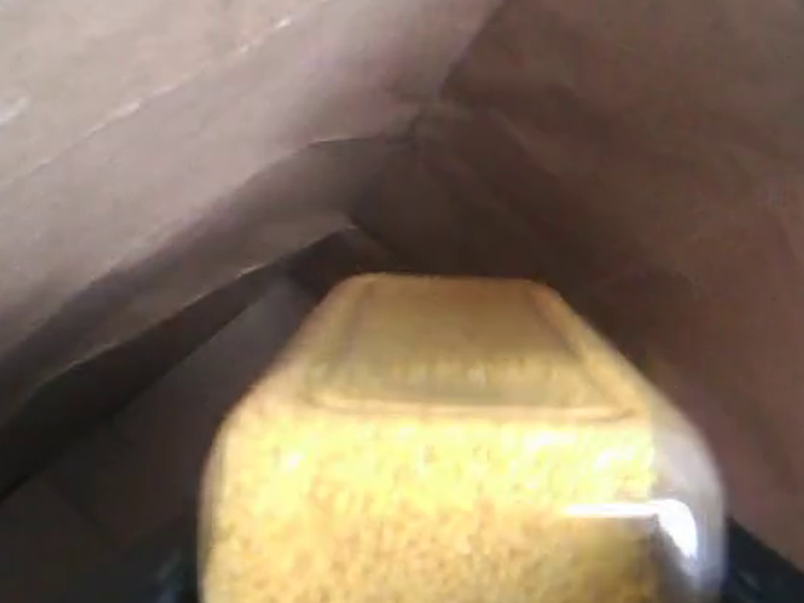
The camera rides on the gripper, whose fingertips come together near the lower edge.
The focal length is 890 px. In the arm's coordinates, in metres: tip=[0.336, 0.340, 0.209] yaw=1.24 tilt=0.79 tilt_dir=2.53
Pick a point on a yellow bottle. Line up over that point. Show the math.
Yellow bottle: pixel (455, 549)
Where the gripper would land: (453, 601)
Offset right in the image: about -0.012 m
Offset up in the image: about -0.001 m
Image right, in the arm's axes = (cos(yaw), sin(yaw)) = (cos(1.24), sin(1.24)) = (0.325, 0.946)
Image up, in the arm's axes = (-sin(yaw), cos(yaw)) = (-0.946, 0.325)
Move = offset right * image right + offset up * image up = -0.012 * (0.325, 0.946) + (-0.001) * (-0.946, 0.325) = (-0.003, -0.012) m
Goal = tip + move = (0.336, 0.340) + (-0.003, -0.012) = (0.333, 0.328) m
Distance to move = sqrt((-0.003)^2 + (-0.012)^2) = 0.012 m
Already lined up (within 0.02 m)? 0.012 < 0.02, so yes
